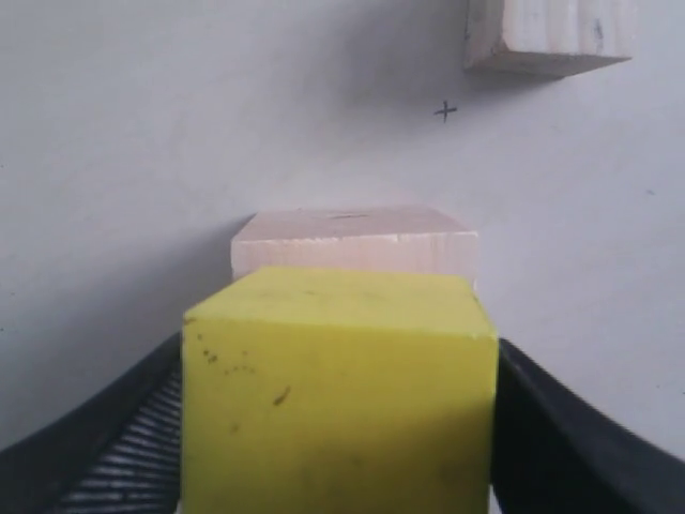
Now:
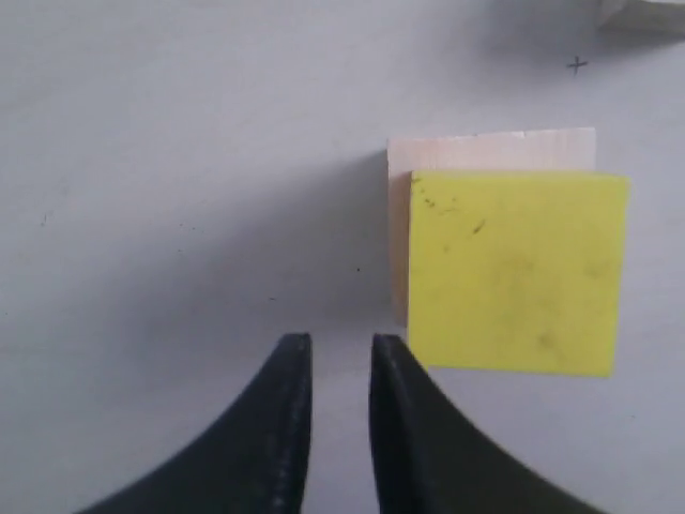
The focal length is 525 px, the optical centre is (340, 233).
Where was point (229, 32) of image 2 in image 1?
[25, 83]
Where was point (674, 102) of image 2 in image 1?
[549, 147]
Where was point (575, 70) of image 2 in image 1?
[444, 117]
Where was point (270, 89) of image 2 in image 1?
[88, 151]
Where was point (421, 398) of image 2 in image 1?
on the gripper
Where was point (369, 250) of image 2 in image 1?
hidden
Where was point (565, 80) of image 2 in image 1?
[435, 129]
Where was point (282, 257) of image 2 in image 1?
[127, 353]
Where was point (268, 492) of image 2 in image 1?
on the gripper
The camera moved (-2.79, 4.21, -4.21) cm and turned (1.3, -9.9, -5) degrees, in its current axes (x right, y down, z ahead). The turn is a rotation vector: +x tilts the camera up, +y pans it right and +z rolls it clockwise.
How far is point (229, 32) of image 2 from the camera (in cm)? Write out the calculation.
Same point in image 1: (25, 83)
Lens distortion: small
With the camera's turn undone = (25, 83) rotated by (-1.3, 9.9, 5) degrees = (151, 86)
Parallax in x = 151 - 229 = -78 px
Pixels from centre = 151 - 340 = -189 px
Depth = (focal length * move right - pixels from centre * move ahead) / parallax = (525 * (-2.79) - (-189) * (-4.21)) / (-78) = (-1464.75 - 795.69) / (-78) = -2260.44 / (-78) = 29.0 cm
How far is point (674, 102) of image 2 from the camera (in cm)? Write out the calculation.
Same point in image 1: (549, 147)
Lens distortion: small
With the camera's turn undone = (549, 147) rotated by (-1.3, 9.9, 5) degrees = (669, 176)
Parallax in y = 176 - 102 = 74 px
Pixels from centre = 176 - 233 = -57 px
Depth = (focal length * move down - pixels from centre * move ahead) / parallax = (525 * 4.21 - (-57) * (-4.21)) / 74 = (2210.25 - 239.97) / 74 = 1970.28 / 74 = 26.6 cm
